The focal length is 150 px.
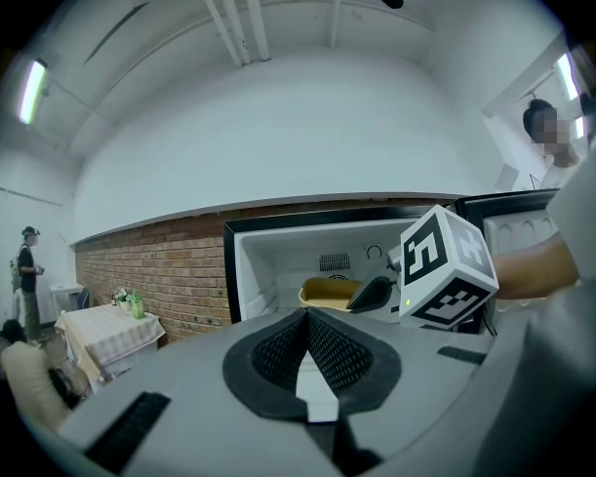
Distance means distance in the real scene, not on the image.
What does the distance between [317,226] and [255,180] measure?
0.597 metres

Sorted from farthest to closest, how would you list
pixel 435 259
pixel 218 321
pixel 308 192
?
pixel 218 321 → pixel 308 192 → pixel 435 259

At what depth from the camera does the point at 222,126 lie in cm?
74.0

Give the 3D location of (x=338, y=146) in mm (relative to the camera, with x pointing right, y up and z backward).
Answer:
(213, 484, -685)

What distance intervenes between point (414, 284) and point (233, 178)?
82.3cm

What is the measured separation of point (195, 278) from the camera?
2.615ft

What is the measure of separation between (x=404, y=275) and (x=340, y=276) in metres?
0.303

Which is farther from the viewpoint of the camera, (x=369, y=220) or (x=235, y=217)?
(x=235, y=217)

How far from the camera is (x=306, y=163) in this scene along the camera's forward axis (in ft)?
2.259

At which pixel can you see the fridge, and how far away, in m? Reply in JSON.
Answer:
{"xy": [271, 259], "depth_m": 0.395}

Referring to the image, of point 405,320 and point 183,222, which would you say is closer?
point 405,320

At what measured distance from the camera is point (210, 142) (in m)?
0.736

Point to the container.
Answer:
[325,291]

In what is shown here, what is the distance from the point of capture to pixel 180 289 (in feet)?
2.614

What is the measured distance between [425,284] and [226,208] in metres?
0.823

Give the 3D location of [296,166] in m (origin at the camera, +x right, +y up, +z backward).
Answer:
(-0.011, 0.360, -0.691)

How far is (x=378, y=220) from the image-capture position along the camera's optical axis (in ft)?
0.704

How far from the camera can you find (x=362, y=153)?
67.5 centimetres

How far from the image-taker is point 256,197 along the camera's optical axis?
27.18 inches
